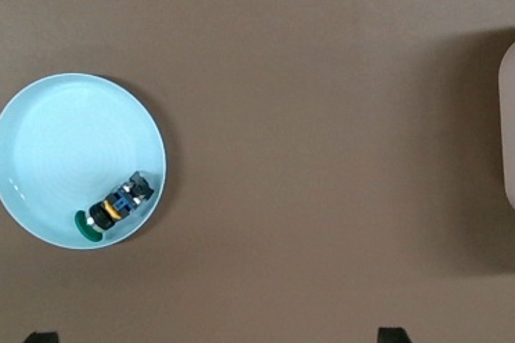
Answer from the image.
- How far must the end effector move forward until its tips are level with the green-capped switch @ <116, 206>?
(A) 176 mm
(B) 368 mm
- (B)
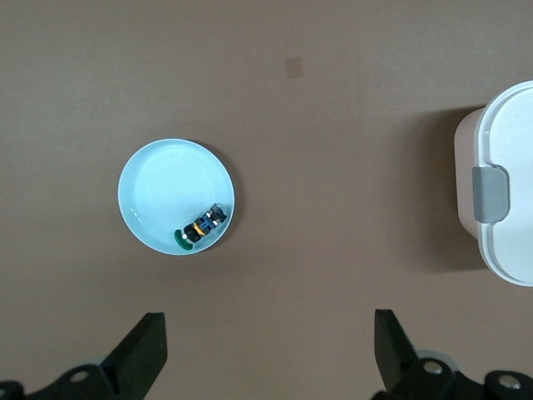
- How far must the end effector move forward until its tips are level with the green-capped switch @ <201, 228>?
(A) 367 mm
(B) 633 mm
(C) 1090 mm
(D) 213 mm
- (A)
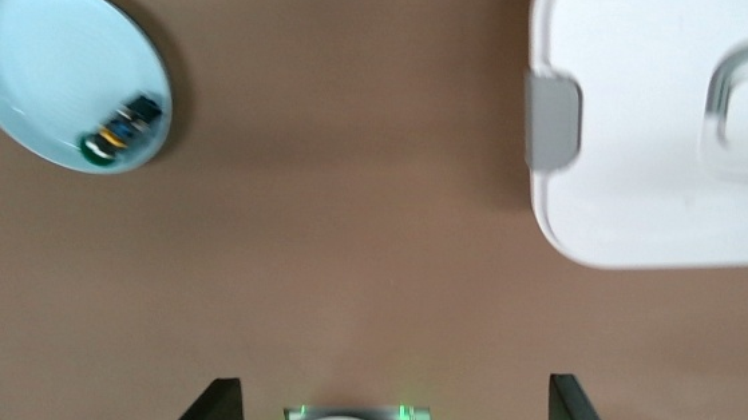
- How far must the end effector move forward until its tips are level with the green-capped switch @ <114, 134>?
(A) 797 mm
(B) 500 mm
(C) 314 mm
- (C)
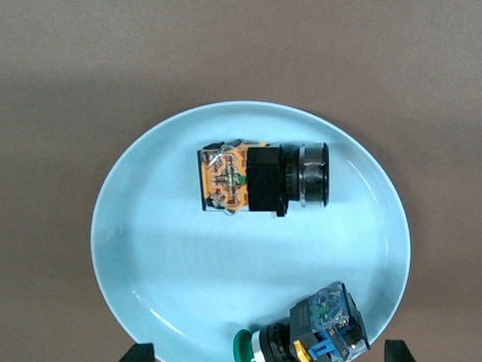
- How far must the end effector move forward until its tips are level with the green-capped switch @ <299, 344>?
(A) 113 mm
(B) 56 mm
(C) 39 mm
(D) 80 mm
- (B)
